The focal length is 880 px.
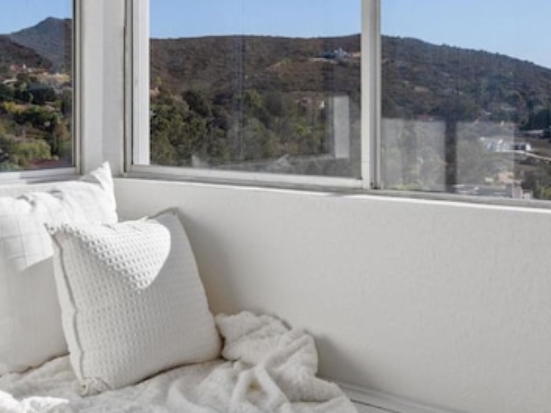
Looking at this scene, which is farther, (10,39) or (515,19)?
(10,39)

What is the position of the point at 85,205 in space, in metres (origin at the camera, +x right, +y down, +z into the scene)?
(-0.55, 0.00, 2.51)

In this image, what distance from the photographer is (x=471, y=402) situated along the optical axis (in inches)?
82.9

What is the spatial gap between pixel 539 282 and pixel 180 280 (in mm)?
914

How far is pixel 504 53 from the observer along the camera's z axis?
2.13 meters

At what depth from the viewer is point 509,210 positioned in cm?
205

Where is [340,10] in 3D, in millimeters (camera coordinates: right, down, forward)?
(175, -532, 2404)

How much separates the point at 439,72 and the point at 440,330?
643 millimetres

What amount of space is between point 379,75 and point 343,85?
0.40 ft

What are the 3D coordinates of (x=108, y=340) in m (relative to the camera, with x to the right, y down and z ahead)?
(-0.42, 0.34, 2.18)

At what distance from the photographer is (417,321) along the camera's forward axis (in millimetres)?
2180

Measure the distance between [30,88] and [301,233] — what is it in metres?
1.01

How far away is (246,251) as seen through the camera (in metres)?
2.49

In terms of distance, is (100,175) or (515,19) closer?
(515,19)

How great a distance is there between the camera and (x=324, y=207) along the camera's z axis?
7.61 feet

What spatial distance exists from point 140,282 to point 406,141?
78cm

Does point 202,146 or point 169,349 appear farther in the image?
point 202,146

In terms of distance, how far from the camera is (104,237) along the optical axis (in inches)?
88.4

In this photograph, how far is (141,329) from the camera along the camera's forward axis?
87.4 inches

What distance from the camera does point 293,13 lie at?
2506 mm

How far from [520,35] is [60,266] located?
4.10 feet
